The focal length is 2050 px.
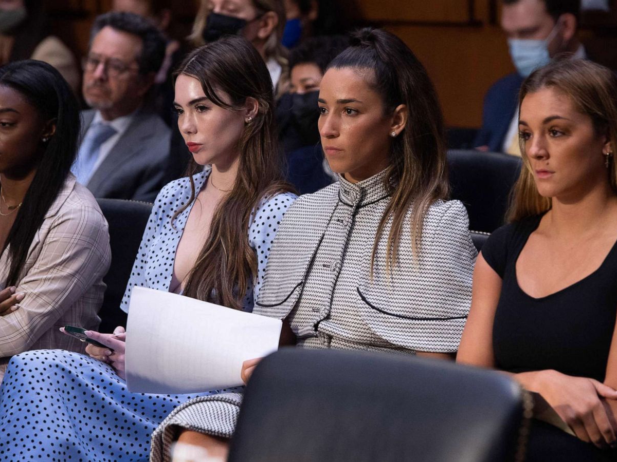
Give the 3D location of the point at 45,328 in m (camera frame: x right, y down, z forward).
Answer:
(-0.64, 0.24, 5.01)

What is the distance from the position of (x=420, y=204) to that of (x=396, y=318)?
268 millimetres

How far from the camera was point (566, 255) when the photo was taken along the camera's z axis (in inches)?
149

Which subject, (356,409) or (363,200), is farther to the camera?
(363,200)

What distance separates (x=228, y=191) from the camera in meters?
5.16

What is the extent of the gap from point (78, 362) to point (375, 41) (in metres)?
0.97

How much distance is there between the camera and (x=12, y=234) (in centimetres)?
517

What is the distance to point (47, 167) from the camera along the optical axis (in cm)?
527

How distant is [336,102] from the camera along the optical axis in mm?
4465

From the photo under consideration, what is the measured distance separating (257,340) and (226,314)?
87mm

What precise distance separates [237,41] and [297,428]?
2659mm

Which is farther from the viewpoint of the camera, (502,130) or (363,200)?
(502,130)

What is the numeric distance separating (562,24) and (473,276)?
3846 millimetres

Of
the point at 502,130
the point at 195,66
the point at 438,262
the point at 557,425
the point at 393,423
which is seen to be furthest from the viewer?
the point at 502,130

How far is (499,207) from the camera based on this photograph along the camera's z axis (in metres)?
5.90

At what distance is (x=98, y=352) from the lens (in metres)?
4.79

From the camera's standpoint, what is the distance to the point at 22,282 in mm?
5014

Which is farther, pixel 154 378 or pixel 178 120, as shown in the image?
pixel 178 120

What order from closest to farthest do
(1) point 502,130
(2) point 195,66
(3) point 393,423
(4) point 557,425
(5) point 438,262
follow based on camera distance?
(3) point 393,423 → (4) point 557,425 → (5) point 438,262 → (2) point 195,66 → (1) point 502,130

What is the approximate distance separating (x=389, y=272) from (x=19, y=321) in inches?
41.9

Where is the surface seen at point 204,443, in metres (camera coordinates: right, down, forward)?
(-0.19, 0.40, 3.86)

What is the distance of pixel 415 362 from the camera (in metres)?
2.64

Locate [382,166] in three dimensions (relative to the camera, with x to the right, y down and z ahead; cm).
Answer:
(16, -14, 454)
